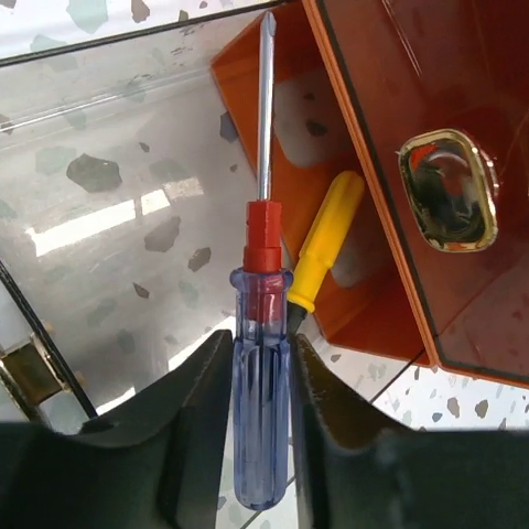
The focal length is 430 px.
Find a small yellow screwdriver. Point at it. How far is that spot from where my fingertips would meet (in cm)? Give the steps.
Where the fingertips would meet: at (259, 339), depth ≈ 14.8 cm
Small yellow screwdriver: at (319, 252), depth ≈ 22.4 cm
Forward = object depth − fingertip depth = 22.4 − 14.8 = 7.6 cm
Right of the fingertips ≈ 2.7 cm
Down from the fingertips ≈ -3.2 cm
Distance = √(forward² + right² + down²) = √(7.6² + 2.7² + (-3.2)²) = 8.7 cm
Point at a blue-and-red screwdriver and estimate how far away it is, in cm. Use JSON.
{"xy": [260, 360], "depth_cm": 12.9}
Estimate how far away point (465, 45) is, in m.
0.119
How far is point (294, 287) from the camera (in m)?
0.217
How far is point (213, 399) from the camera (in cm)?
10.7
